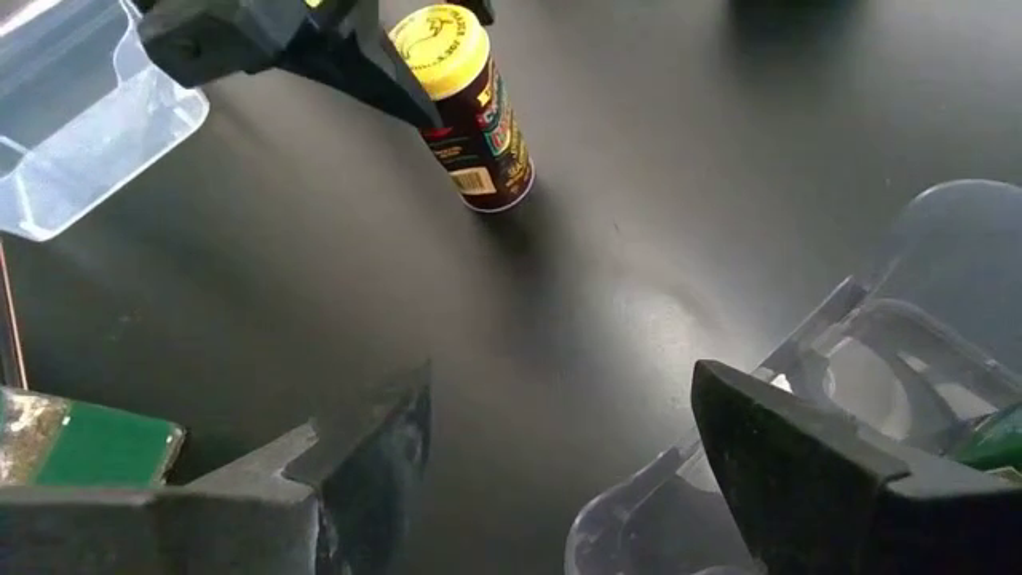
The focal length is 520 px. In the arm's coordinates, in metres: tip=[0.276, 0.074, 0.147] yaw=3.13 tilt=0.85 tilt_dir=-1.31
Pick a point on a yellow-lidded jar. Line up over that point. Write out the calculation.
Yellow-lidded jar: at (441, 39)
Where the gripper would land: (638, 470)
Offset right in the picture ≈ -0.059 m
Offset up in the picture ≈ 0.169 m
Picture right, in the arm's axes = (cos(yaw), sin(yaw)) = (cos(3.13), sin(3.13)) = (-1.000, 0.012)
Picture up, in the arm's axes = (-sin(yaw), cos(yaw)) = (-0.012, -1.000)
Move = offset right * picture right + offset up * picture up = -0.059 * (-1.000, 0.012) + 0.169 * (-0.012, -1.000) = (0.057, -0.170) m
New position = tip + move = (0.276, 0.074) + (0.057, -0.170) = (0.333, -0.096) m
Distance to move = sqrt(0.057^2 + (-0.170)^2) = 0.179 m
Lined up before moving (within 0.02 m)? 0.179 >= 0.02, so no
